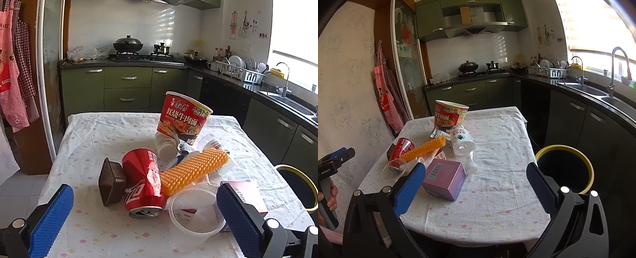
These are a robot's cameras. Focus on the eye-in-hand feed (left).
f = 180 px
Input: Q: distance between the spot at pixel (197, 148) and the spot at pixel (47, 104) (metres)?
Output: 1.016
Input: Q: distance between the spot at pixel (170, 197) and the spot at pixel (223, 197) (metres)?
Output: 0.164
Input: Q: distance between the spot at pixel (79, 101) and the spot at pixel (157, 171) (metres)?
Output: 1.482
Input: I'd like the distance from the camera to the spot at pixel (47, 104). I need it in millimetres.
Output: 990
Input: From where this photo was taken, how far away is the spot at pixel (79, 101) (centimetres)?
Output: 151.4
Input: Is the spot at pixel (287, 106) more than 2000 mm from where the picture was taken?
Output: No
